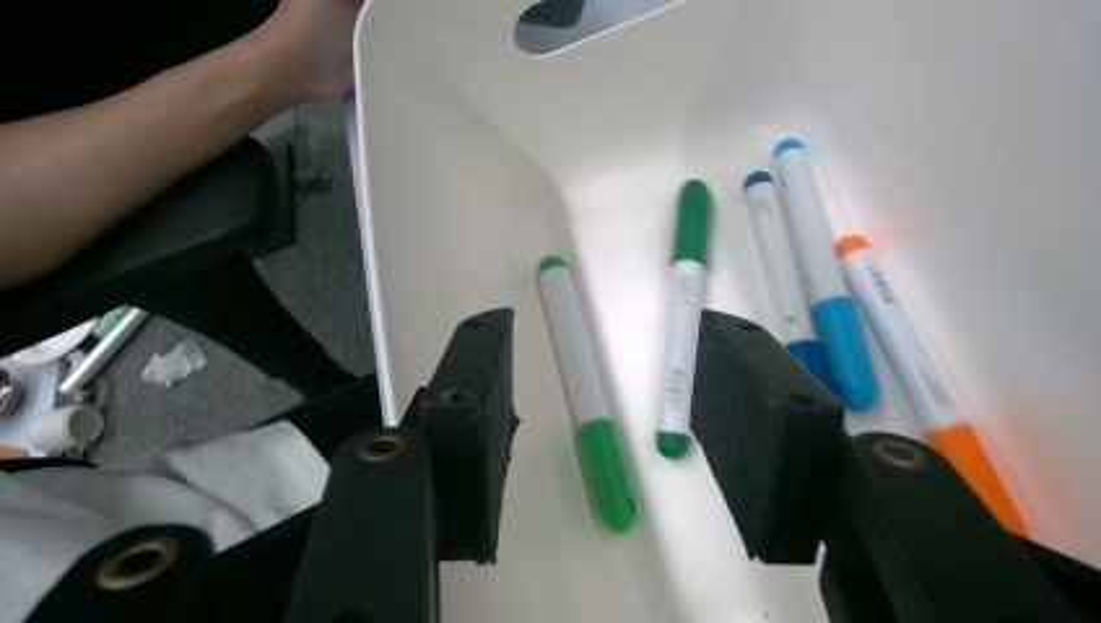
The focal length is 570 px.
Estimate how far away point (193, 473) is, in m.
0.394
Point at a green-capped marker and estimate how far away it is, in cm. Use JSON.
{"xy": [694, 208], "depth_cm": 26.5}
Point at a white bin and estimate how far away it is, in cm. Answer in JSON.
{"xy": [533, 151], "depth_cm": 28.2}
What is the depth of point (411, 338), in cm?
14.9
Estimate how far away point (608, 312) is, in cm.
27.3
